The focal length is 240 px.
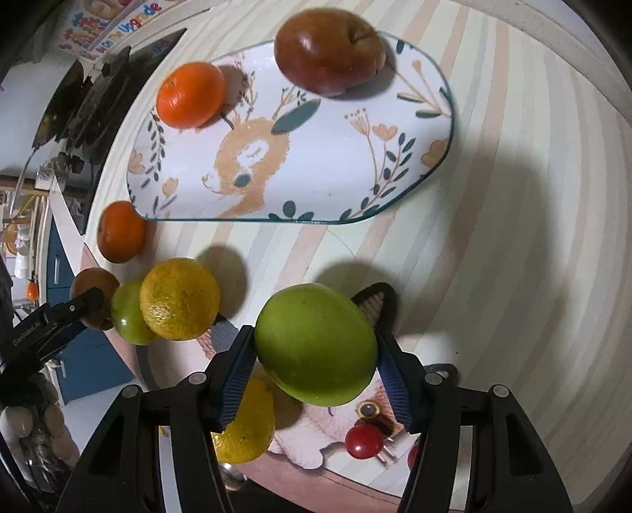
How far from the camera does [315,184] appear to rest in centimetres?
14.0

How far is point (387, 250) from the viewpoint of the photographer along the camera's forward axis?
138mm

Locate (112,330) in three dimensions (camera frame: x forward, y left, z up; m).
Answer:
(0.234, 0.268, -0.082)

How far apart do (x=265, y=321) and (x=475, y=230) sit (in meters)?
0.127

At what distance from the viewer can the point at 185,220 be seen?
14.8cm

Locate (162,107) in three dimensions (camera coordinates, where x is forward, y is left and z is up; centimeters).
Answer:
(13.4, 12.1, 12.7)

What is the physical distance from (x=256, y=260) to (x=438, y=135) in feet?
0.450

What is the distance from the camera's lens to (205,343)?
179 mm

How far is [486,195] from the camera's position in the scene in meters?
0.118

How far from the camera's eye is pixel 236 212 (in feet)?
0.457

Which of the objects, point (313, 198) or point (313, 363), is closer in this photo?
point (313, 363)

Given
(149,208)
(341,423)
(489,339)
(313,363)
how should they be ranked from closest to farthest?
(313,363) → (489,339) → (341,423) → (149,208)

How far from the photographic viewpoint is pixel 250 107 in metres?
0.159

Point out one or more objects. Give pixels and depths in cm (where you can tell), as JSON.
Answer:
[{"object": "dark red apple", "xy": [329, 51]}, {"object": "patterned oval plate", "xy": [316, 165], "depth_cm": 14.2}, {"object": "lemon", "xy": [245, 425], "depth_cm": 11.8}, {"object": "green apple", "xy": [316, 343], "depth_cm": 8.9}, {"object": "yellow citrus fruit", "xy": [180, 300], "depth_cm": 12.7}, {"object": "small red fruit", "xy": [363, 440], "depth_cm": 12.3}]

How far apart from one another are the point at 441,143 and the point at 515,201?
6.7cm

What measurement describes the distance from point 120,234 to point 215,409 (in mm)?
193

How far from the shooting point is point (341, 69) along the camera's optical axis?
0.098 meters

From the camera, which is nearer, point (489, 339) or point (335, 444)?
point (489, 339)
